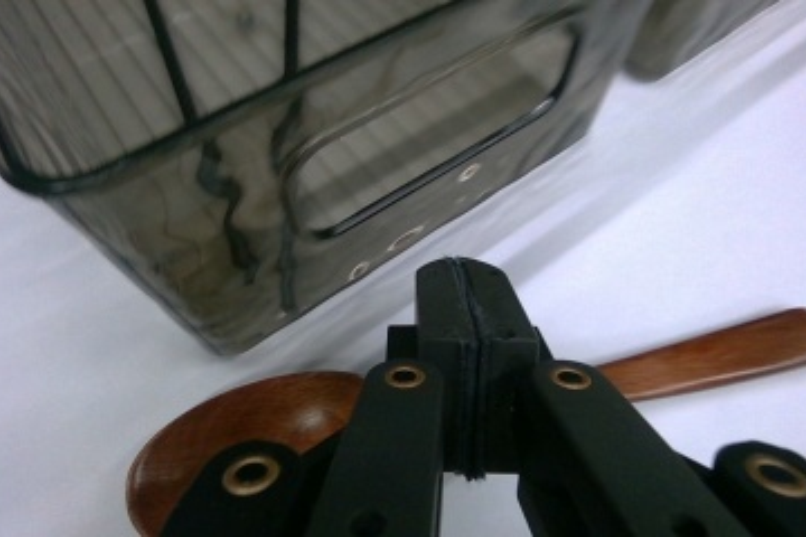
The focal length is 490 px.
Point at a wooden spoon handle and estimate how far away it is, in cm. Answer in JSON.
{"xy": [784, 341], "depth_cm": 13.5}
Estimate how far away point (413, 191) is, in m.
0.13
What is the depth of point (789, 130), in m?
0.18
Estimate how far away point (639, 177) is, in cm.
16.7
